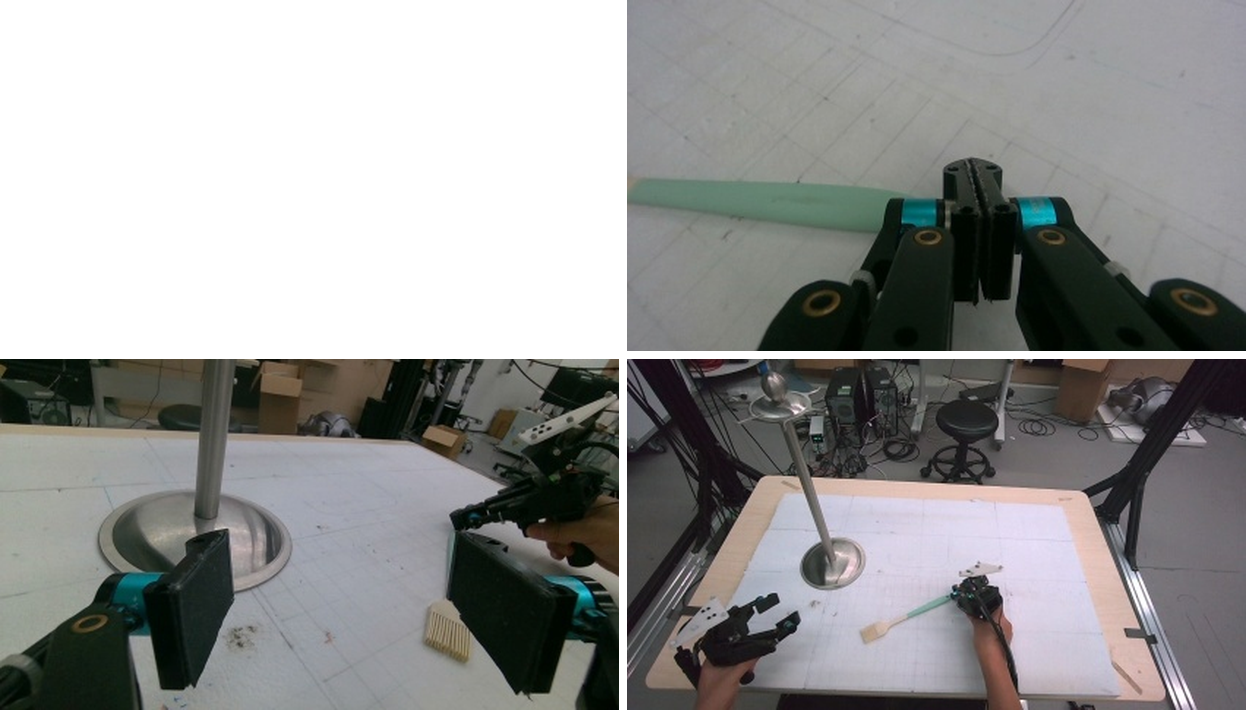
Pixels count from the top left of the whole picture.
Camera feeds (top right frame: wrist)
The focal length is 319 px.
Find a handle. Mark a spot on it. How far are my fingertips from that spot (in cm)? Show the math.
Where the fingertips would meet: at (961, 193), depth ~ 11.2 cm
Handle: at (759, 198), depth ~ 11.8 cm
Forward = object depth - fingertip depth = 11.8 - 11.2 = 0.6 cm
Right of the fingertips ~ -7.5 cm
Down from the fingertips ~ 0.2 cm
Straight-line distance = sqrt(forward**2 + right**2 + down**2) = sqrt(0.6**2 + (-7.5)**2 + 0.2**2) = 7.5 cm
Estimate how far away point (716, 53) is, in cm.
15.6
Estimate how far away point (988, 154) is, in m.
0.122
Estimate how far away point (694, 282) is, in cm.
10.5
